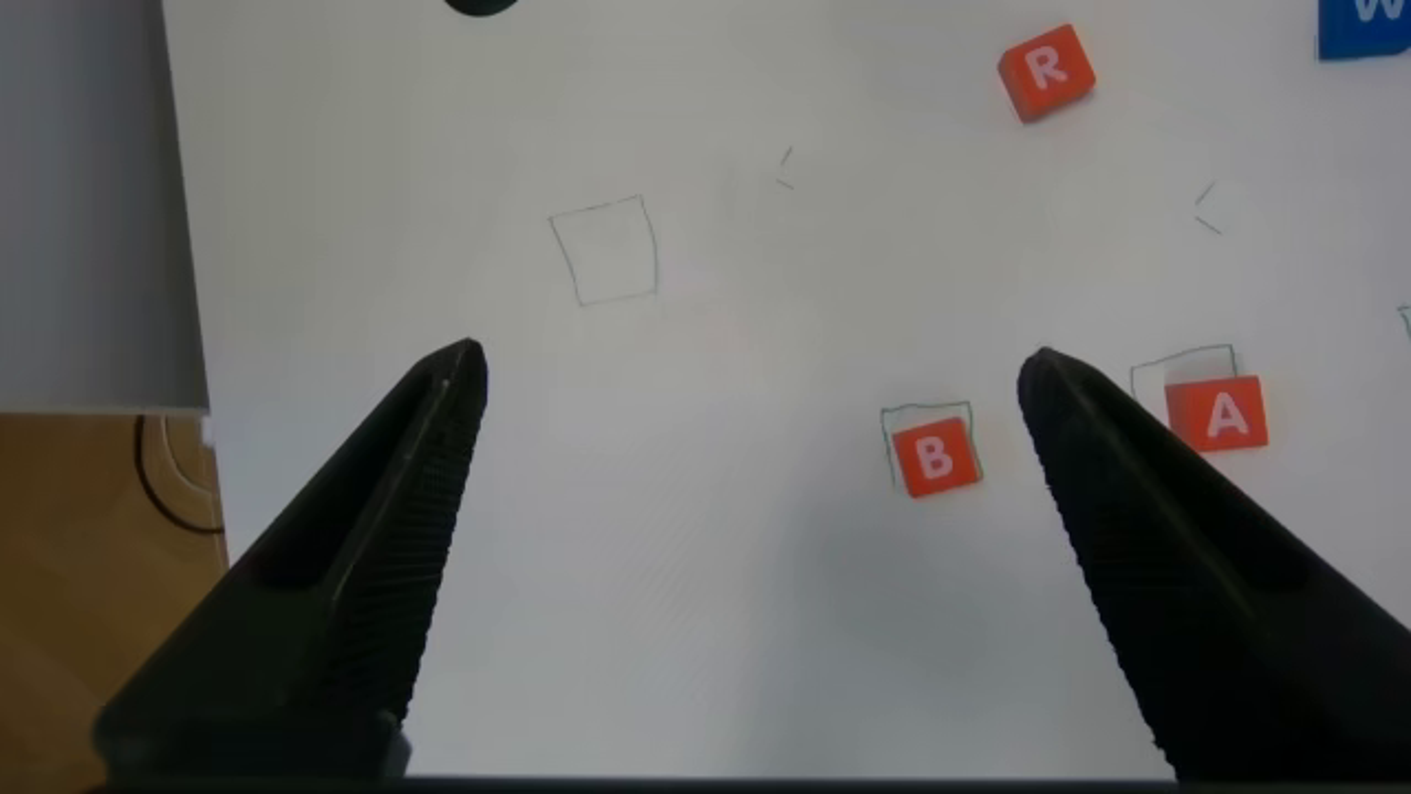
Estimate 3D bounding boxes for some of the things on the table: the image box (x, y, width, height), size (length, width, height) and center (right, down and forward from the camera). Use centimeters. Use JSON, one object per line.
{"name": "red letter block", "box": [1166, 377, 102, 75], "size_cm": [3.1, 2.9, 1.7], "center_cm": [21.4, 0.7, 30.0]}
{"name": "red letter block", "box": [999, 24, 97, 100], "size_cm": [3.2, 3.2, 1.8], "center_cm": [14.9, -14.0, 31.5]}

